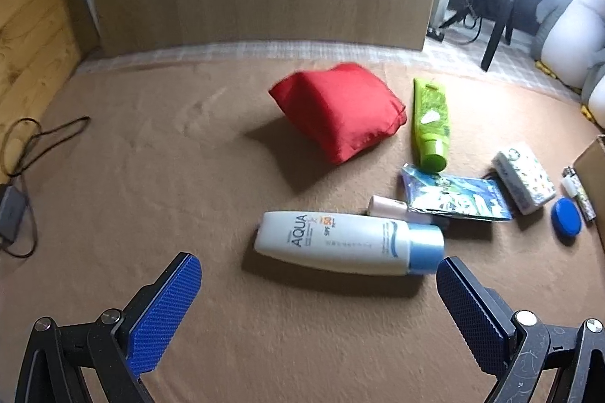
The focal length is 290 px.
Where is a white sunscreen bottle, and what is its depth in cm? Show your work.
Location: (345, 243)
Edge pixels: (347, 272), (352, 214)
Size in pixels = √((352 − 347)² + (272 − 214)²) = 58 px
Real size ≈ 4.4 cm
Distance from the camera = focal length × real size ÷ size in pixels = 290 × 4.4 ÷ 58 = 22.0 cm
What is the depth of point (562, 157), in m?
0.30
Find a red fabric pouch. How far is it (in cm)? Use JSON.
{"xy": [345, 107], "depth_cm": 25.4}
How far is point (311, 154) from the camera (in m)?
0.28
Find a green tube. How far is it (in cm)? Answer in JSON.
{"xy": [429, 99], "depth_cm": 32.5}
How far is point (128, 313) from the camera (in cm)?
6.5
